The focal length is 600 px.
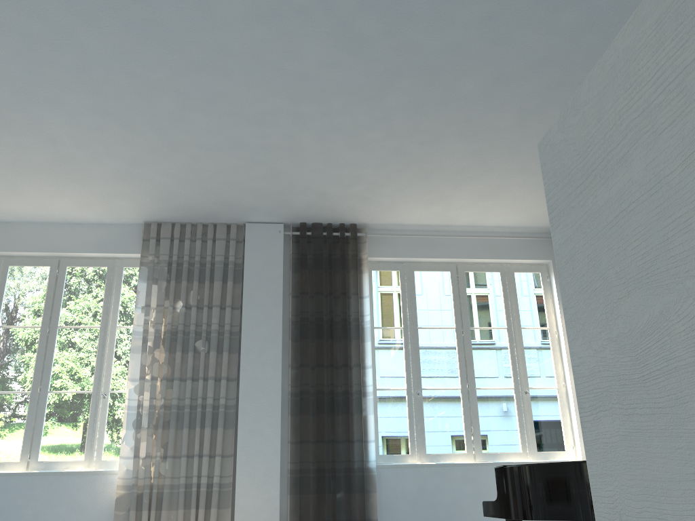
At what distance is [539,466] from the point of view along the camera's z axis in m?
3.36

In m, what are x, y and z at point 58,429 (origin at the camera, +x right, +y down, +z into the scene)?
(-2.56, 1.43, 5.33)

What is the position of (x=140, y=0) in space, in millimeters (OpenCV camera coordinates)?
(-1125, -1459, 3278)

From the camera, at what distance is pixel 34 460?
5213mm

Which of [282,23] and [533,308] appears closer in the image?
[282,23]

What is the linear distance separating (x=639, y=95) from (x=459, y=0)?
3238mm

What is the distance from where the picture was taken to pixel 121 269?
5889 mm

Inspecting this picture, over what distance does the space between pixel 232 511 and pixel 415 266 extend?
114 inches

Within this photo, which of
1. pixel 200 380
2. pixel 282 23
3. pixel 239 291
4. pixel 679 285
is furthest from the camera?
pixel 239 291

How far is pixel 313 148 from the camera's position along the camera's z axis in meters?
4.73

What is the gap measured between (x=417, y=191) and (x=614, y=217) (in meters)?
5.06

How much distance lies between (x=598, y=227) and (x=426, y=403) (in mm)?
5454

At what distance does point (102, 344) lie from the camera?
221 inches

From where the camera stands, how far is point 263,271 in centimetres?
580

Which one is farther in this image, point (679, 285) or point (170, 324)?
point (170, 324)

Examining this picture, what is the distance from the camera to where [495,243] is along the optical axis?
6.29 metres

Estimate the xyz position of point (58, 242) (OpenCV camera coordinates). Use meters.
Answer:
(-2.80, -0.25, 5.82)

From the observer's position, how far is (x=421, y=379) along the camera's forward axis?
19.1ft

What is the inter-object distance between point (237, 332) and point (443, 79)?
3.00 meters

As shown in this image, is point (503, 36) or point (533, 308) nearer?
point (503, 36)

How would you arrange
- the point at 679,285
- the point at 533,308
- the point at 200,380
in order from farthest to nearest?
the point at 533,308 → the point at 200,380 → the point at 679,285

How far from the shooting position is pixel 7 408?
5344mm

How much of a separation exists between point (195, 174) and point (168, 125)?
2.40 feet
